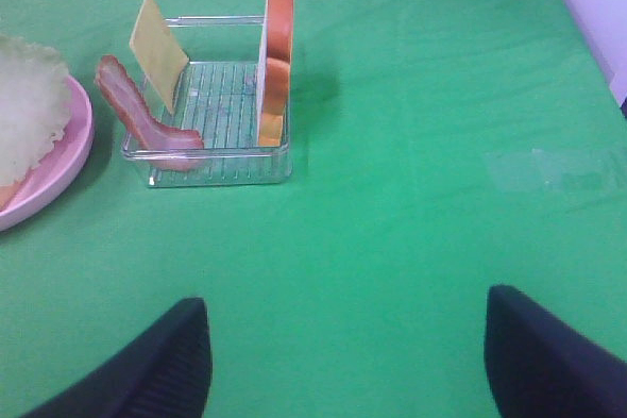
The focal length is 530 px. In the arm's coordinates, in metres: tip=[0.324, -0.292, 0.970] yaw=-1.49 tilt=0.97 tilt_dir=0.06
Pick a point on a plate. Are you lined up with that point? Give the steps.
Plate: at (48, 180)
Where the gripper would land if lowered vertically: below the picture
Error right in the picture ≈ -0.232 m
Error up in the picture ≈ 0.223 m
Picture right, in the arm's axes = (cos(yaw), sin(yaw)) = (cos(-1.49), sin(-1.49)) = (0.081, -0.997)
Picture up, in the arm's axes = (-sin(yaw), cos(yaw)) = (0.997, 0.081)
Move = error right · picture right + error up · picture up = -0.232 · (0.081, -0.997) + 0.223 · (0.997, 0.081) = (0.204, 0.249) m
Target = tip + move = (0.324, -0.292) + (0.204, 0.249) = (0.528, -0.043) m
Distance to move = √(0.204² + 0.249²) = 0.322 m
Lined up (within 0.02 m)? 0.322 ≥ 0.02, so no
